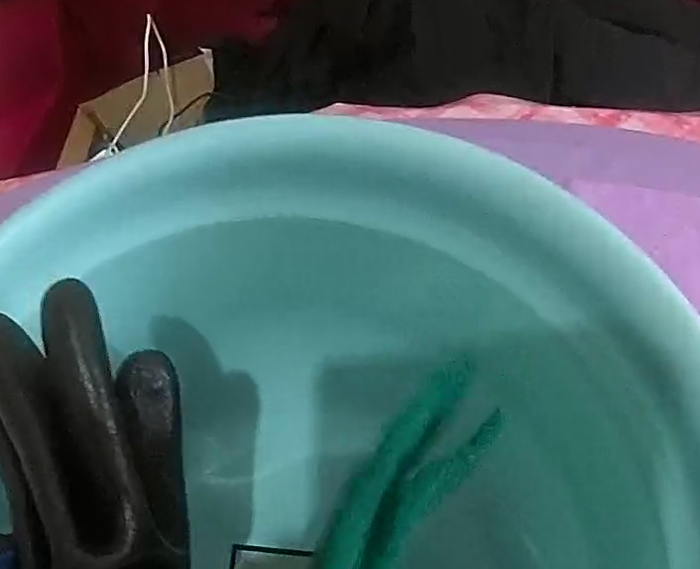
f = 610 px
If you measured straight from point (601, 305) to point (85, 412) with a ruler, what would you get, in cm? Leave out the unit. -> 12.3
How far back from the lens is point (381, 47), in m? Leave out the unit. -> 0.591
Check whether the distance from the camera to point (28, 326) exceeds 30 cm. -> No.
